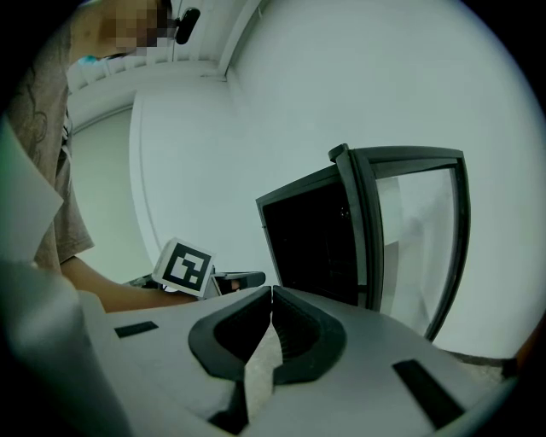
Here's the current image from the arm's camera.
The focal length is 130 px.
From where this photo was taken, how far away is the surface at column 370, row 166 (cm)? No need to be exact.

13 cm.

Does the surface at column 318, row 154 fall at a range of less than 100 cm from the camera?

Yes.

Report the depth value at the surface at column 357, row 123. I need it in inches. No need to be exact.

16 in.

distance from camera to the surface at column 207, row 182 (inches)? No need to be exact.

35 in.

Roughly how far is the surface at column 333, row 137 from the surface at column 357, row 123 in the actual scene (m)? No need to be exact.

0.12 m.

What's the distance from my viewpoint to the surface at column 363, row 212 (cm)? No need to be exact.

14 cm.

